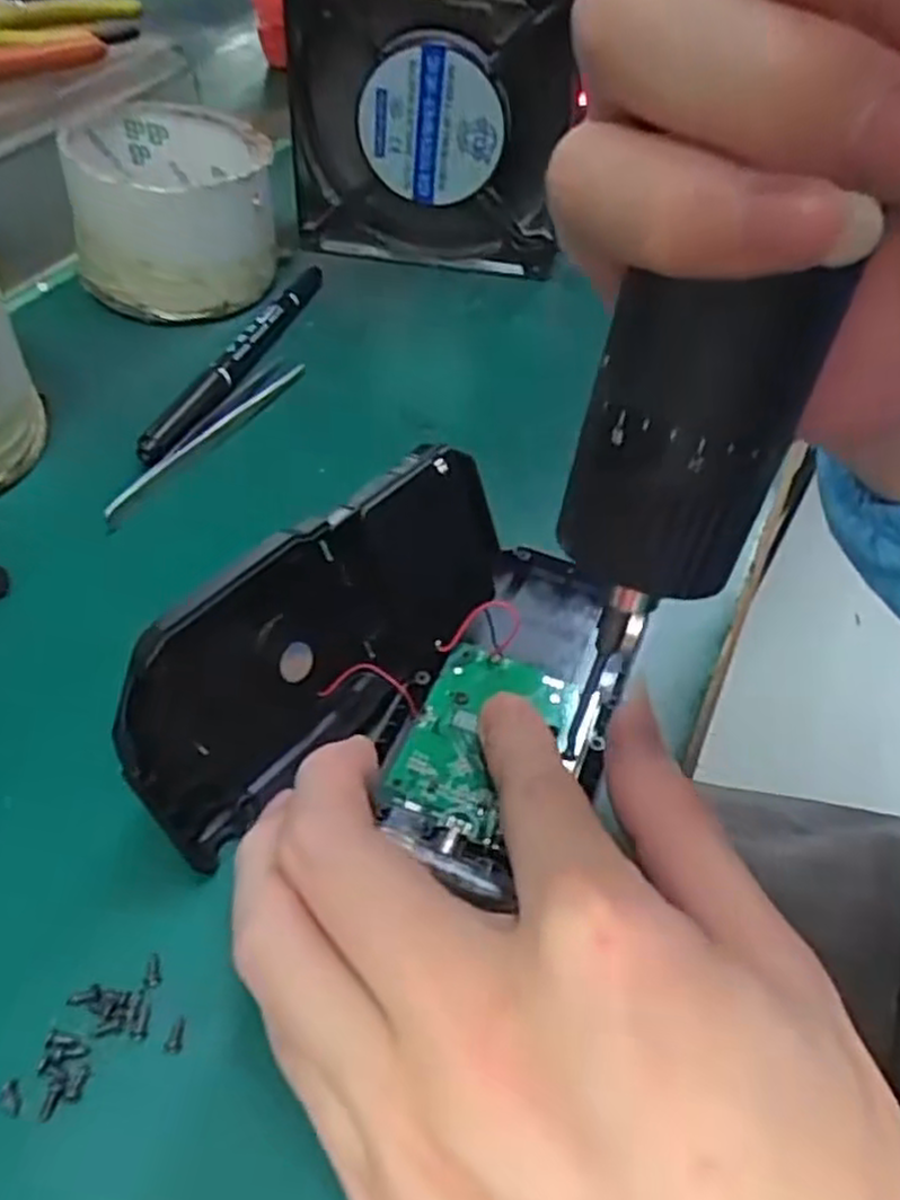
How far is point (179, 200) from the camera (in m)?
0.33
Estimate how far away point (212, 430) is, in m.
0.30
